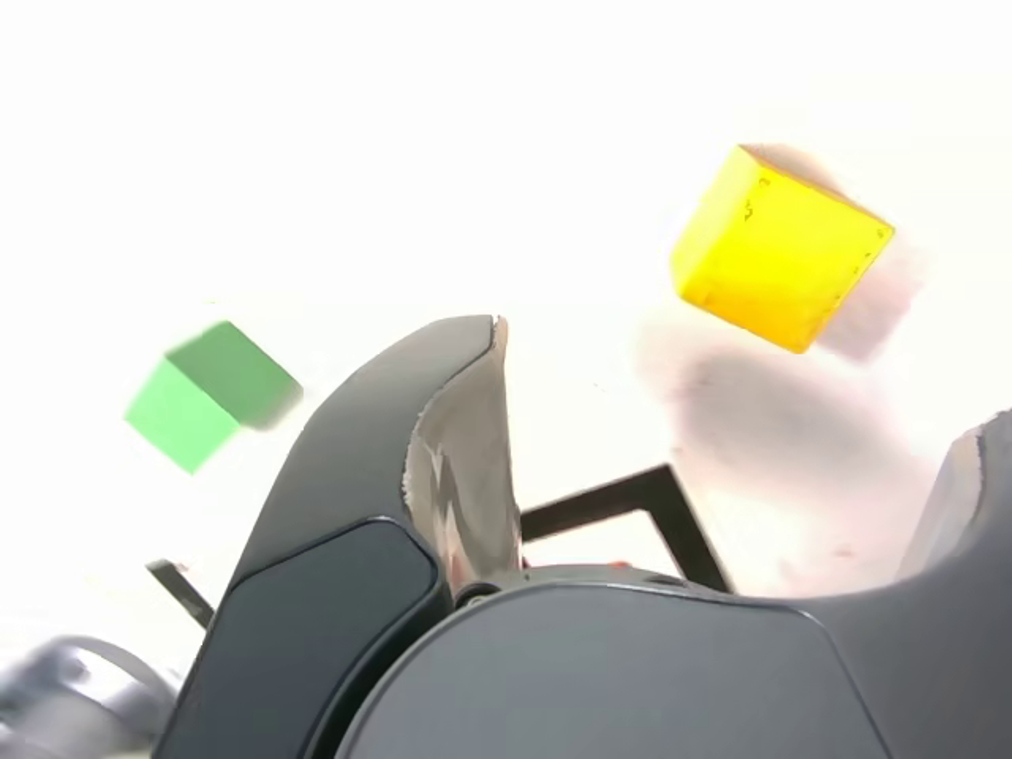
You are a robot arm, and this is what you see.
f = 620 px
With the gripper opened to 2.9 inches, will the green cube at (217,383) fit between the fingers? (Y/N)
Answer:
Y
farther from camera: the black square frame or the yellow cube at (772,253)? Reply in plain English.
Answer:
The black square frame is more distant.
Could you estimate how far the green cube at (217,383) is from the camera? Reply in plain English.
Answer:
About 9 inches.
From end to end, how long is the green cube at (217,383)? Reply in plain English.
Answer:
It comes to about 2 inches.
